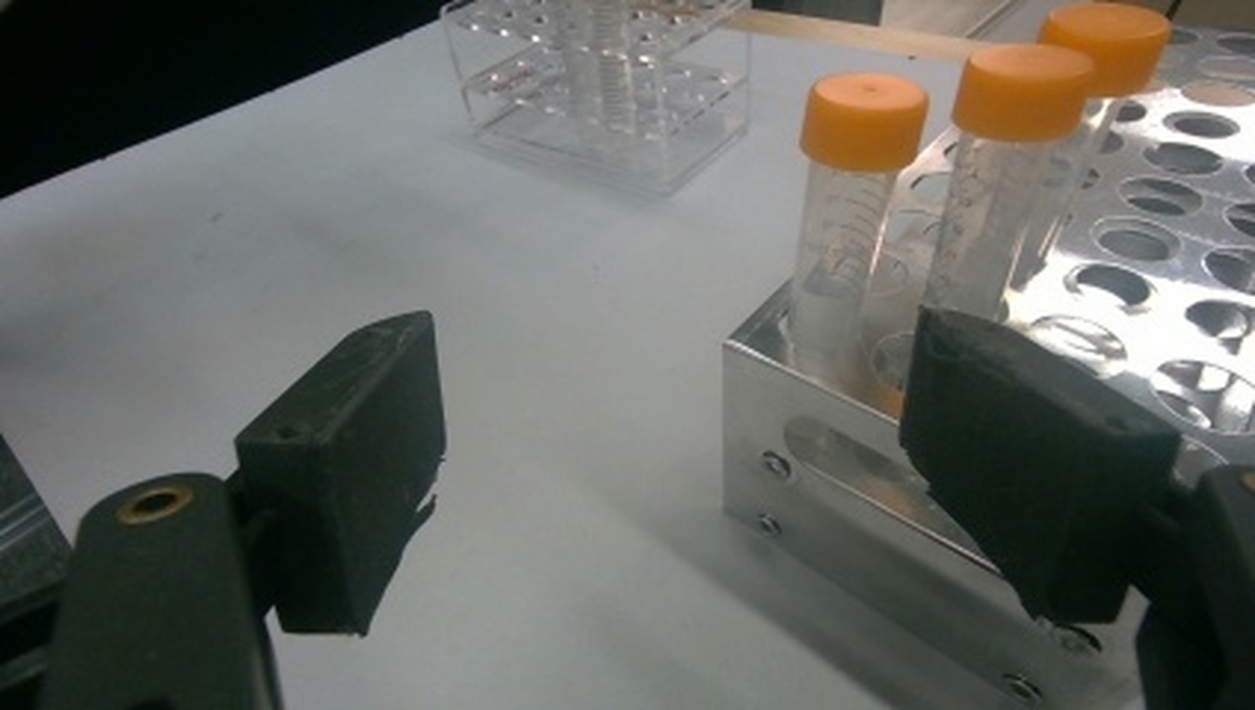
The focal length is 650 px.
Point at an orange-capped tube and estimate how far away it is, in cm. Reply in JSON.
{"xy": [865, 107], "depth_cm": 10.9}
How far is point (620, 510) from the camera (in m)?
0.20
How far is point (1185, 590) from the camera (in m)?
0.06
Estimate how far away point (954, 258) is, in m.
0.14
